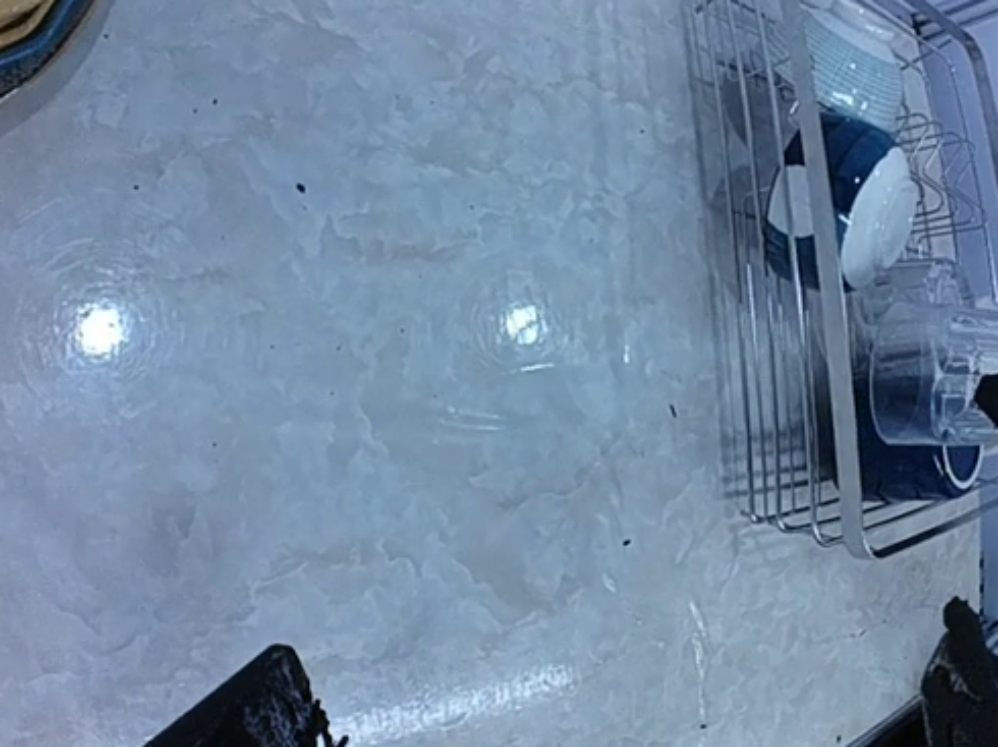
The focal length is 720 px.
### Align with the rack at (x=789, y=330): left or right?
right

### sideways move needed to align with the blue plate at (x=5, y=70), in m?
left 0.228m

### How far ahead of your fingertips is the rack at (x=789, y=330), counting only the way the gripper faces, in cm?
~39.1cm

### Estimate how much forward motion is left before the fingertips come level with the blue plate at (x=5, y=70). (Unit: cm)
~15.5cm

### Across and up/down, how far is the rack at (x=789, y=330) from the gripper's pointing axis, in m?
right 0.131m and down 0.135m

